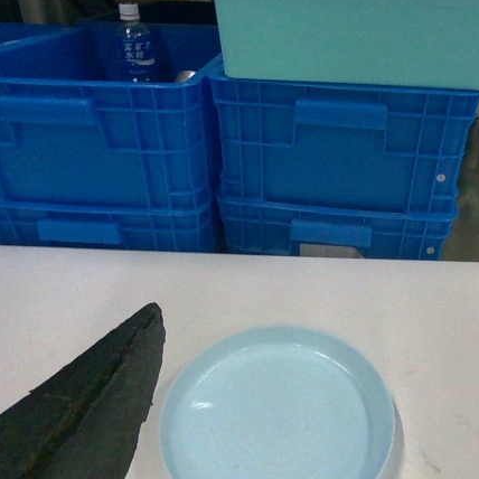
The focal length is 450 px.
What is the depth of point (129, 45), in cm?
75.4
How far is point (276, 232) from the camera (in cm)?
59.9
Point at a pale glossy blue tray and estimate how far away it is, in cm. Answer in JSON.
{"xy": [275, 403], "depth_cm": 37.9}
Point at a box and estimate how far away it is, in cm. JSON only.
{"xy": [291, 26], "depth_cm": 46.2}
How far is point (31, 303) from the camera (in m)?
0.476
